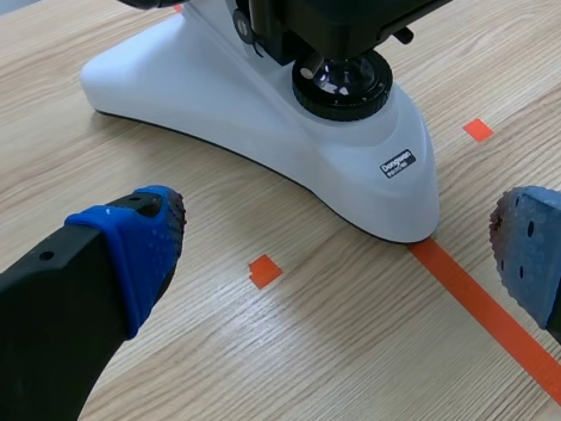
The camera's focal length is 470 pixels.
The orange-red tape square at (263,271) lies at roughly 320 millimeters from the camera.
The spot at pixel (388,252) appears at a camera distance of 325 millimeters.
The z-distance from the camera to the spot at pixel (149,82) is 349 millimeters.
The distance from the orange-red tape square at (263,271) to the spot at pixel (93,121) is 202 millimeters.
